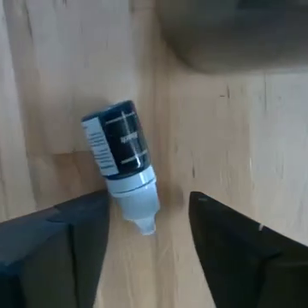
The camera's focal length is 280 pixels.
* **Euclidean distance to the dark bottle located at (123,165) from fingertips:** 2.5 centimetres
